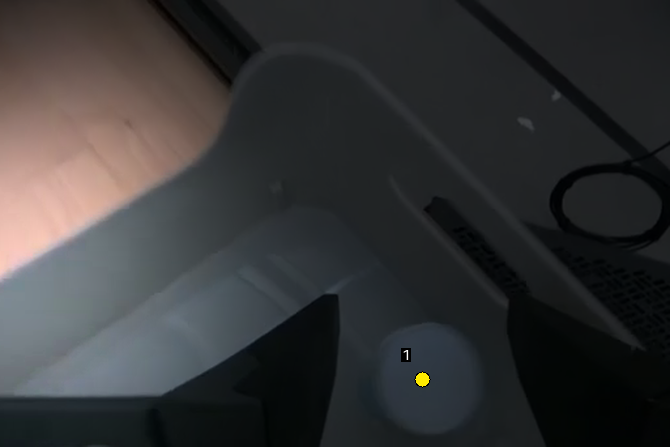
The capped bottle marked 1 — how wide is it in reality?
1.1 inches
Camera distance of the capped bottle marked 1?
4.1 inches
